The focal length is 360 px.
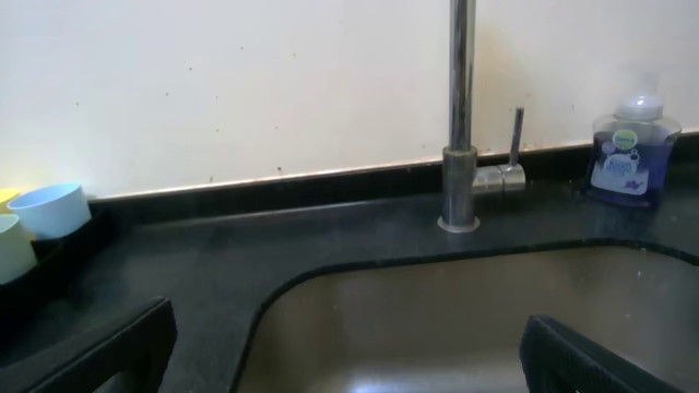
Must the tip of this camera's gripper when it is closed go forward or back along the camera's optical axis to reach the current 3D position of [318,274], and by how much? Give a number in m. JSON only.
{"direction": "forward", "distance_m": 0.265}

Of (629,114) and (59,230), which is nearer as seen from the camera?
(629,114)

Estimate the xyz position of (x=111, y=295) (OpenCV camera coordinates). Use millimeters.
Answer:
(-253, 102, 380)

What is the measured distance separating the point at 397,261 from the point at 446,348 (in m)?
0.102

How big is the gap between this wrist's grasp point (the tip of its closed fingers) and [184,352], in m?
0.260

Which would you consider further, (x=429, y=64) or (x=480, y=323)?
(x=429, y=64)

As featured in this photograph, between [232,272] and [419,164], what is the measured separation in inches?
10.48

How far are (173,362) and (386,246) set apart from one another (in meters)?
0.223

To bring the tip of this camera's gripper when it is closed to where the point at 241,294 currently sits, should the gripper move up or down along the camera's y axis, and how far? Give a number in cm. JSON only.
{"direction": "down", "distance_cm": 5.9}

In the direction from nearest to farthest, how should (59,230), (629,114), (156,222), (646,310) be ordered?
1. (646,310)
2. (629,114)
3. (59,230)
4. (156,222)

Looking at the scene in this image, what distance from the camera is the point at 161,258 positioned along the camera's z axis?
43.4cm

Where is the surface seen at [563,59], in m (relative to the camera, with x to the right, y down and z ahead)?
(0.262, -0.171, 0.432)

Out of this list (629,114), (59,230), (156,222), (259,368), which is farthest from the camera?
(156,222)

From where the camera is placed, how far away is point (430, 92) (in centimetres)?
44.8

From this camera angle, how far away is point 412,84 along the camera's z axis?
444 mm

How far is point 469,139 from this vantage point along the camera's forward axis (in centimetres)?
36.8

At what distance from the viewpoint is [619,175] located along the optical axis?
15.77 inches

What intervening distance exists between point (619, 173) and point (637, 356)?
0.194 m

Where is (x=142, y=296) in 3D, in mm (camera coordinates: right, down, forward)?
(-214, 101, 370)

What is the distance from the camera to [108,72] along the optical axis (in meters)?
0.441

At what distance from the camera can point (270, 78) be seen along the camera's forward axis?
44.2cm

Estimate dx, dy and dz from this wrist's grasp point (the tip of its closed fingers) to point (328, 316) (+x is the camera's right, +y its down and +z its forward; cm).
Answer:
(-2.0, 8.1, 25.9)

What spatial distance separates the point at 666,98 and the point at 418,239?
0.374m

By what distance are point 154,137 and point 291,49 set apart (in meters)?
0.217

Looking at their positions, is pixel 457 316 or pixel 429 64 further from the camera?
pixel 429 64

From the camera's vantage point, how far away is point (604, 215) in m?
0.388

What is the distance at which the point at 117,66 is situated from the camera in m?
0.438
